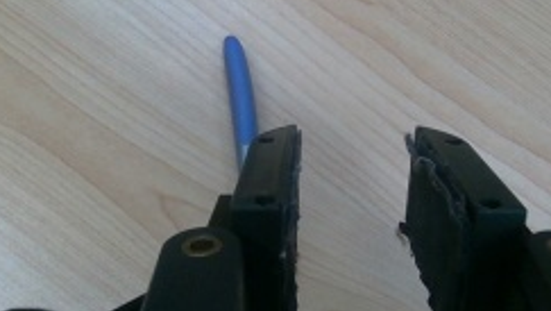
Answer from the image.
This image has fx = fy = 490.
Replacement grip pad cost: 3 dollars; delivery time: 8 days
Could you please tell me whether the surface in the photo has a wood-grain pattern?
Yes, it does.
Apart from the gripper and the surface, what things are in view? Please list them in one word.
Pen
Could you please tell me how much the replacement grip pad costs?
3 dollars
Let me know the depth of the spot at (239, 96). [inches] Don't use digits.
eight inches
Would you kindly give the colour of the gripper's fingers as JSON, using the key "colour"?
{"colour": "black"}
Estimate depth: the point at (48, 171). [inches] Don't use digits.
seven inches
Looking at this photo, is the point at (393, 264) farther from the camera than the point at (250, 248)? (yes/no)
yes
